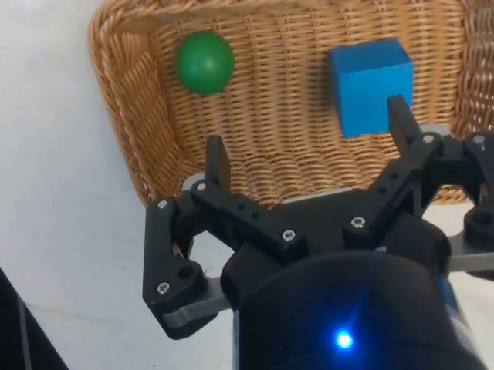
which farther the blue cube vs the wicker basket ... The wicker basket.
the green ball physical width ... 0.042 metres.
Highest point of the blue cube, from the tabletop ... 0.062 metres.
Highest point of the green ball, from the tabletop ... 0.046 metres.
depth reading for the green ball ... 0.332 metres.
